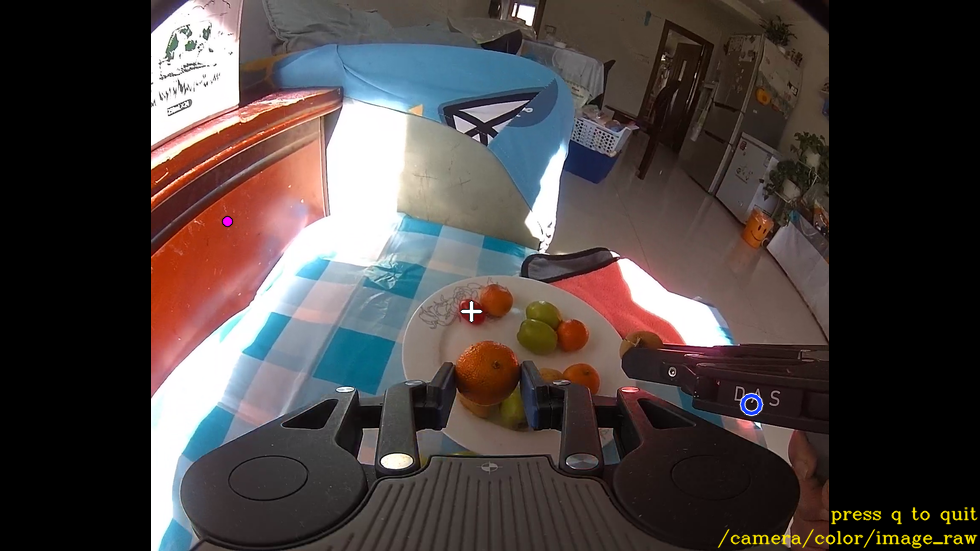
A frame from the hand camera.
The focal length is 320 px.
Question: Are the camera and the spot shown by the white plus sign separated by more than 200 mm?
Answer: yes

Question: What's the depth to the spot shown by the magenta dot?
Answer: 210 mm

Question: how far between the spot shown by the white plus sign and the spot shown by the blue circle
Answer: 234 mm

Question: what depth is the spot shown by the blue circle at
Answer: 81 mm

